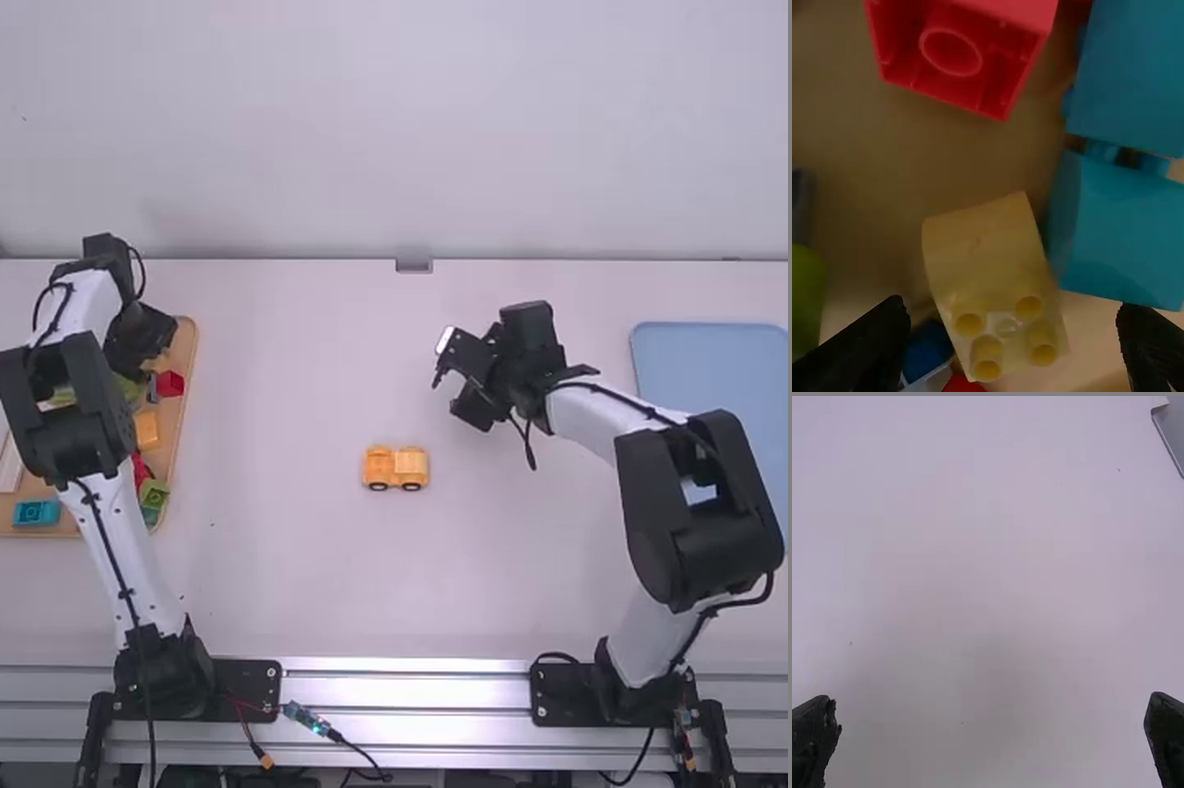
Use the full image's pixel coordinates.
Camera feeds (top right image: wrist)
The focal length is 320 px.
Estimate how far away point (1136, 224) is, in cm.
7.6
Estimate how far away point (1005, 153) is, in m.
0.094
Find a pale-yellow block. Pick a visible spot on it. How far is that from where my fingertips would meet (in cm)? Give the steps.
Where the fingertips would meet: at (1011, 315), depth ≈ 9.5 cm
Pale-yellow block: at (995, 282), depth ≈ 8.6 cm
Forward = object depth - fingertip depth = 8.6 - 9.5 = -0.9 cm
Right of the fingertips ≈ -0.4 cm
Down from the fingertips ≈ -1.2 cm
Straight-line distance = sqrt(forward^2 + right^2 + down^2) = sqrt((-0.9)^2 + (-0.4)^2 + (-1.2)^2) = 1.6 cm
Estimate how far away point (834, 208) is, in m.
0.096
